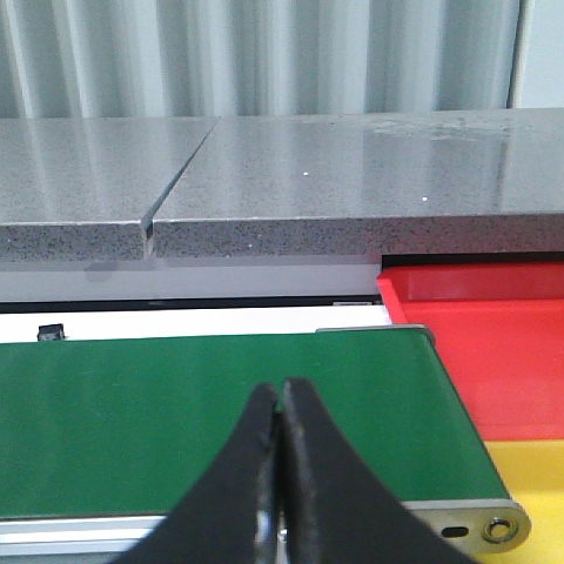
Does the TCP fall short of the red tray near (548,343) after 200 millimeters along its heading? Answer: yes
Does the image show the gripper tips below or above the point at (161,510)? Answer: above
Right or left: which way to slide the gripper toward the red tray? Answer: right
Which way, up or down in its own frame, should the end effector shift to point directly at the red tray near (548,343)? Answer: down
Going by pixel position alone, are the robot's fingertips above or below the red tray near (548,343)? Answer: below
